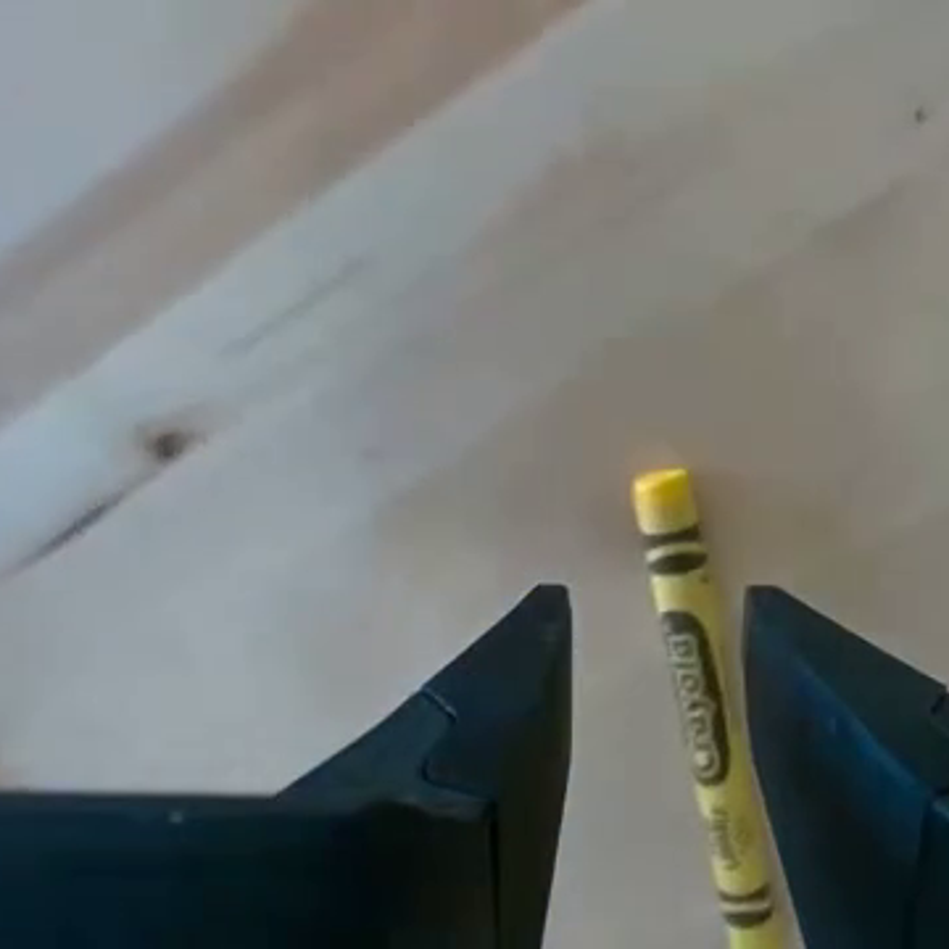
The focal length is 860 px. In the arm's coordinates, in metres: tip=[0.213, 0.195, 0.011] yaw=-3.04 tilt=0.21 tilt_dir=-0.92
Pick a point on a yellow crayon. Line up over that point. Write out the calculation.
Yellow crayon: pixel (668, 512)
Spot straight below the gripper: (670, 583)
Offset right in the picture ≈ -0.001 m
Offset up in the picture ≈ 0.011 m
Picture right, in the arm's axes = (cos(yaw), sin(yaw)) = (cos(-3.04), sin(-3.04)) = (-0.995, -0.101)
Picture up, in the arm's axes = (-sin(yaw), cos(yaw)) = (0.101, -0.995)
Move = offset right × picture right + offset up × picture up = -0.001 × (-0.995, -0.101) + 0.011 × (0.101, -0.995) = (0.002, -0.011) m
Target = tip + move = (0.213, 0.195) + (0.002, -0.011) = (0.215, 0.184) m
Length of the move = √(0.002² + (-0.011)²) = 0.011 m
Lined up before moving (within 0.02 m)? 0.011 < 0.02, so yes
